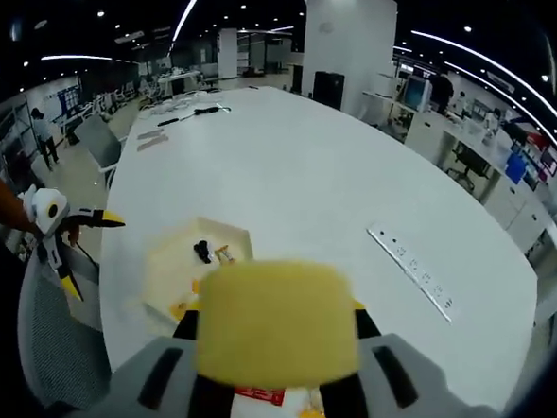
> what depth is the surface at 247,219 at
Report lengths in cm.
Around 41.8cm.
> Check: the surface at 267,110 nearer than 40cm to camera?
No.
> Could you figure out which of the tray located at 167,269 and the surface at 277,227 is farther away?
The surface at 277,227.
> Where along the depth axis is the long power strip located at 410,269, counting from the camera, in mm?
Around 331mm.
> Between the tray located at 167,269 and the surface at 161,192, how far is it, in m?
Around 0.249m.
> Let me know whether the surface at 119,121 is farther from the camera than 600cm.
No.
